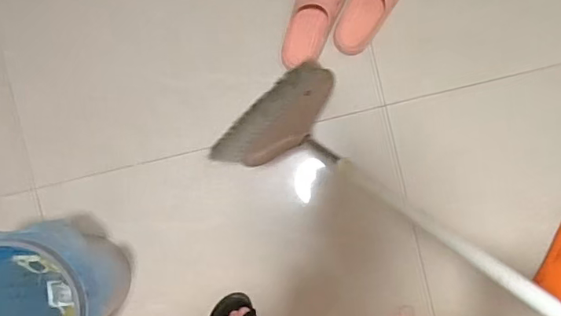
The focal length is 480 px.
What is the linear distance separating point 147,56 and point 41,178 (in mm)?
357

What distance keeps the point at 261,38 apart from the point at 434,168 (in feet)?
1.554

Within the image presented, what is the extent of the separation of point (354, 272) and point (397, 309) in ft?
0.417

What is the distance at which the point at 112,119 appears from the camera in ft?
3.690

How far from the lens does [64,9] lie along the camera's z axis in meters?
1.114

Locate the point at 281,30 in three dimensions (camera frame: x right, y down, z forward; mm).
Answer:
(6, -273, 1061)

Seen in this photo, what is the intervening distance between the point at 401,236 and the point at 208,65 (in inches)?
22.17

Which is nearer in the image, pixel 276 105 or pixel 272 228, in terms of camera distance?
pixel 276 105

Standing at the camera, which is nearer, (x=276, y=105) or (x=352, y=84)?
(x=276, y=105)

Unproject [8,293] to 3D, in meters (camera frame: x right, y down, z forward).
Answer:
(-0.525, 0.265, 0.962)

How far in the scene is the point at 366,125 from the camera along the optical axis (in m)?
1.055

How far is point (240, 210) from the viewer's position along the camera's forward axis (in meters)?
1.081

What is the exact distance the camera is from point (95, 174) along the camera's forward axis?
3.668ft

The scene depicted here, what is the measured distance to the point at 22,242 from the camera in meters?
0.841

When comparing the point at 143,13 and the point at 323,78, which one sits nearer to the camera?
the point at 323,78

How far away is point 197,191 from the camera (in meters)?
1.098

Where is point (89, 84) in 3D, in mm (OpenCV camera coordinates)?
(-421, -161, 1123)

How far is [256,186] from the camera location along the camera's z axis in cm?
106.6

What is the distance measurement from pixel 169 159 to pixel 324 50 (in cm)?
42.3

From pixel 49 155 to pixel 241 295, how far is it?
1.736ft

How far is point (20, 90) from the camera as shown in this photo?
1111mm
